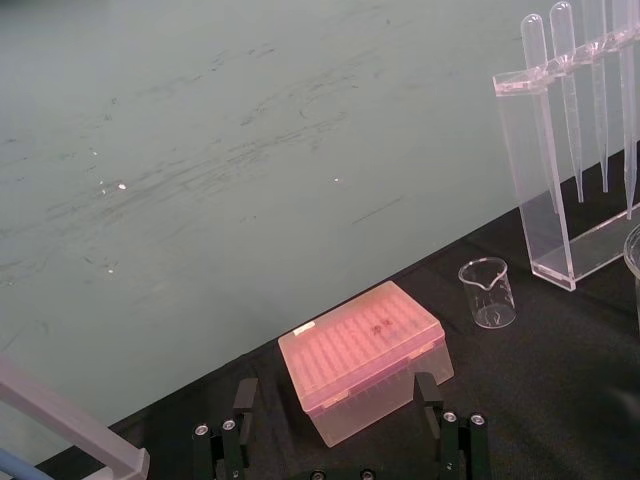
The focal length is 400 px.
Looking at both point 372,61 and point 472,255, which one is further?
point 372,61

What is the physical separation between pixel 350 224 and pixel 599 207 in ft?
1.242

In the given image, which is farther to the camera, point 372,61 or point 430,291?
point 372,61

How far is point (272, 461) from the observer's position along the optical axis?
0.315 m

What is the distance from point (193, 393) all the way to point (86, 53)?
0.456 m

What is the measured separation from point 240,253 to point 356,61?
0.362m

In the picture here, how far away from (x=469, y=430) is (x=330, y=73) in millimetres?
584

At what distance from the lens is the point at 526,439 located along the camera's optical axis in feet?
0.803

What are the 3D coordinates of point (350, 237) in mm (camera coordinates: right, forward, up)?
(49, 717, 5)

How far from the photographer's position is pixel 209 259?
650 mm

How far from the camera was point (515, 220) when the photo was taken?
0.474 m

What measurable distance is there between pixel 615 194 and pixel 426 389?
0.400 meters

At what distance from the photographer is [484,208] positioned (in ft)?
2.591

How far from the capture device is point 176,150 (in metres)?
0.583

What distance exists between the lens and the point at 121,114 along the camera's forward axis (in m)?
0.548

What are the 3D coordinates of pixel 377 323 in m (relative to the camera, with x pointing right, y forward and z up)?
(0.045, 0.328, -0.069)

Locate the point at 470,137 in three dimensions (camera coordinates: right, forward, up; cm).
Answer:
(27.2, 73.2, 19.0)

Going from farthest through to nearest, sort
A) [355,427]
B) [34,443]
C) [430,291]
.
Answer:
[34,443] > [430,291] > [355,427]

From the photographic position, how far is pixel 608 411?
0.783 ft

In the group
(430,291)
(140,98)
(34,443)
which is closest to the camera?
(430,291)

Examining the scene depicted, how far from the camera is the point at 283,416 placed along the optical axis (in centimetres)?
35.5

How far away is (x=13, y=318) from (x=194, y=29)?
0.502m

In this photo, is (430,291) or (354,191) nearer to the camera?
(430,291)
